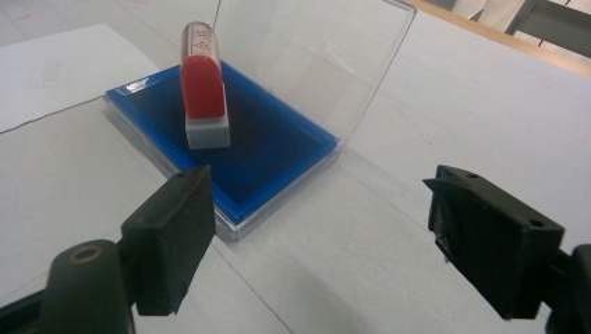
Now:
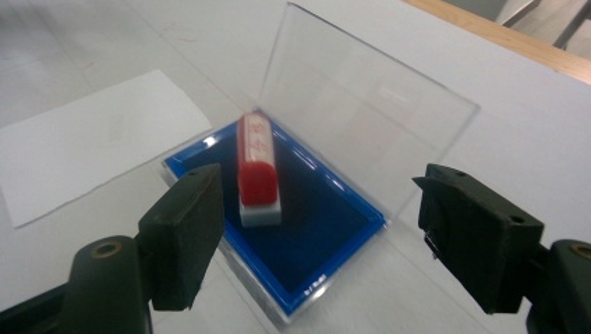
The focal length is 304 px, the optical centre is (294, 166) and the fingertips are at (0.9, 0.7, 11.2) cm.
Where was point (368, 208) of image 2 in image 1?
[319, 131]
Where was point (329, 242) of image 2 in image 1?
[279, 161]
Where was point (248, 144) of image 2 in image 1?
[191, 44]
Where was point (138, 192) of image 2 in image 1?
[76, 128]
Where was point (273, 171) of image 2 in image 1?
[220, 76]
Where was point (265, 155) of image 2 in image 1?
[209, 53]
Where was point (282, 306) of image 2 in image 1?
[230, 218]
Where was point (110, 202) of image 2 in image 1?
[43, 136]
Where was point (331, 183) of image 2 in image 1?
[281, 110]
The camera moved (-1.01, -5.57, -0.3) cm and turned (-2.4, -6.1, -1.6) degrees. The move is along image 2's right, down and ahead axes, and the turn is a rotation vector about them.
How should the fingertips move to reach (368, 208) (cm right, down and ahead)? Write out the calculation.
Match in image 1: (319, 131)
Lens distortion: small
Corrected for the turn = (319, 131) rotated by (2.4, 6.1, 1.6) degrees = (353, 119)
Shift in y = 119 - 208 = -89 px
Pixels from centre = 119 - 166 = -47 px
Depth = (focal length · move down - pixels from centre · move ahead) / shift = (304 · (-5.57) - (-47) · (-0.3)) / (-89) = (-1693.28 - 14.1) / (-89) = -1707.38 / (-89) = 19.2 cm
Right of the camera = (x - centre x) · depth / focal length = (368 - 294) · 19.2 / 304 = 4.7 cm
Down from the camera = (y - centre y) · depth / focal length = (208 - 166) · 19.2 / 304 = 2.7 cm
Offset = (right, down, depth) - fingertips = (4.7, 2.7, 19.2) - (0.9, 0.7, 11.2) = (3.8, 2.0, 8.0) cm
Would the fingertips close on that exact spot? no
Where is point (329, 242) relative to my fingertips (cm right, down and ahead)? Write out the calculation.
Match in image 1: (279, 161)
Lens distortion: small
Corrected for the turn = (279, 161) rotated by (2.4, 6.1, 1.6) degrees = (312, 148)
Shift in y = 148 - 242 = -94 px
Pixels from centre = 148 - 166 = -18 px
Depth = (focal length · move down - pixels from centre · move ahead) / shift = (304 · (-5.57) - (-18) · (-0.3)) / (-94) = (-1693.28 - 5.4) / (-94) = -1698.68 / (-94) = 18.1 cm
Right of the camera = (x - centre x) · depth / focal length = (329 - 294) · 18.1 / 304 = 2.1 cm
Down from the camera = (y - centre y) · depth / focal length = (242 - 166) · 18.1 / 304 = 4.5 cm
Offset = (right, down, depth) - fingertips = (2.1, 4.5, 18.1) - (0.9, 0.7, 11.2) = (1.2, 3.8, 6.9) cm
Would the fingertips close on that exact spot? no
